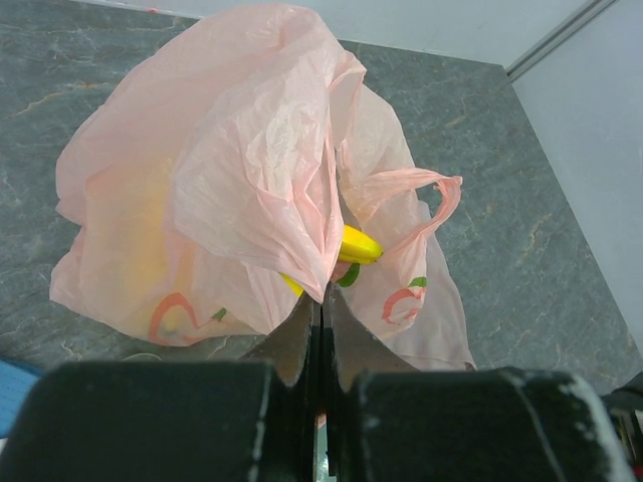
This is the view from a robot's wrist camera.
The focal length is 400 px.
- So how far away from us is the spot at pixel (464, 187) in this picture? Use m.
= 0.674
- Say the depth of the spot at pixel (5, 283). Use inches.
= 13.1
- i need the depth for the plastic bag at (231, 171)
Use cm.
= 13.1
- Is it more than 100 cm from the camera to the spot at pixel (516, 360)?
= No
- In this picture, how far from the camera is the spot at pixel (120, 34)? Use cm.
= 46.3
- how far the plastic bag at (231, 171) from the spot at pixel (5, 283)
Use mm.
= 321
